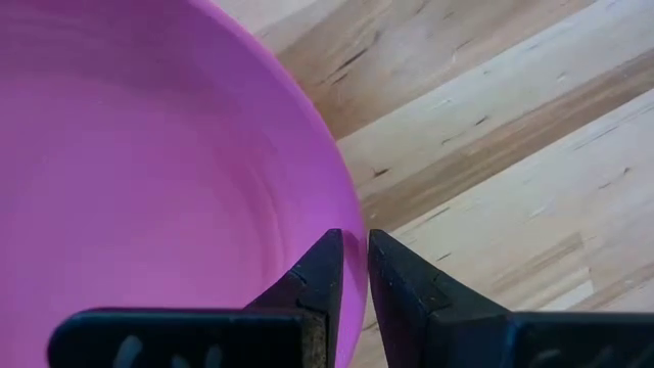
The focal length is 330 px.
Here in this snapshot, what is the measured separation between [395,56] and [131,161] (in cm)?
9.6

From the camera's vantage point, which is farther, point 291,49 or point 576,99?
point 576,99

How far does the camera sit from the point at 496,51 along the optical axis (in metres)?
0.121

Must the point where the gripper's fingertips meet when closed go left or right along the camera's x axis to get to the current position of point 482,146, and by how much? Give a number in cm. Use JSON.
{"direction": "right", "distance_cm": 5.1}

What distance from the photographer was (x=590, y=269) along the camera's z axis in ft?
0.530

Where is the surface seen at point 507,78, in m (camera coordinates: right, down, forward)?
(0.068, -0.041, 0.125)

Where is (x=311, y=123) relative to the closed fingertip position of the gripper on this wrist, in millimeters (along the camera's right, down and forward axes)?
(-16, -40, 1)

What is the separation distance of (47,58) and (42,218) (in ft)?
0.168

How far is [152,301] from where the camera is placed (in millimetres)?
125

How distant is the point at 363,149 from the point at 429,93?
0.105 ft

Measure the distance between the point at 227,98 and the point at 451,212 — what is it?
0.320 feet

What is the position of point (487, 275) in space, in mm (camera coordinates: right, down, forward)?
(73, 41, 151)

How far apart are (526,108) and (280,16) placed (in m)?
0.100

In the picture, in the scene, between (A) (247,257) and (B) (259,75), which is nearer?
(B) (259,75)

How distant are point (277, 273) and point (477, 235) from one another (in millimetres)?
87

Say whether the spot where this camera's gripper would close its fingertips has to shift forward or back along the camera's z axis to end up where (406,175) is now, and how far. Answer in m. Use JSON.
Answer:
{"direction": "forward", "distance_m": 0.020}

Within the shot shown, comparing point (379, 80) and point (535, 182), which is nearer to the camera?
point (379, 80)

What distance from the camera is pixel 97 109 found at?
10.3cm

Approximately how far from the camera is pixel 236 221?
0.397 feet

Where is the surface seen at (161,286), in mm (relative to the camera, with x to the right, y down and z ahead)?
(-63, 38, 124)

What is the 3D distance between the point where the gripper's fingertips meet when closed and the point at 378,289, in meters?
0.020

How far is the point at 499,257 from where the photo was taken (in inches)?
5.88

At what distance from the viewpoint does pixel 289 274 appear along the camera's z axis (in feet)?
0.239

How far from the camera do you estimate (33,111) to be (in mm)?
99

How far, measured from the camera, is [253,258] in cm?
12.6
